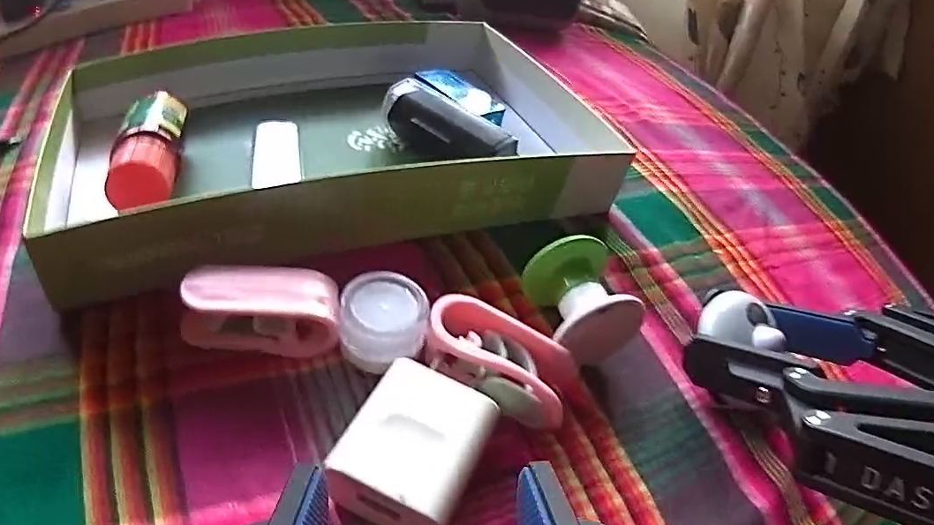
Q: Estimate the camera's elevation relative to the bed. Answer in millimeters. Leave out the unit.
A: 137
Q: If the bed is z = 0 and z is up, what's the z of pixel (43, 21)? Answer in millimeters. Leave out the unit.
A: 21
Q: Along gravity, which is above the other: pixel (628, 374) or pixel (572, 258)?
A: pixel (572, 258)
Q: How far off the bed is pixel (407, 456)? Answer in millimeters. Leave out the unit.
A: 20
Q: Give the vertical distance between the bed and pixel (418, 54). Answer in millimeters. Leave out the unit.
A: 18
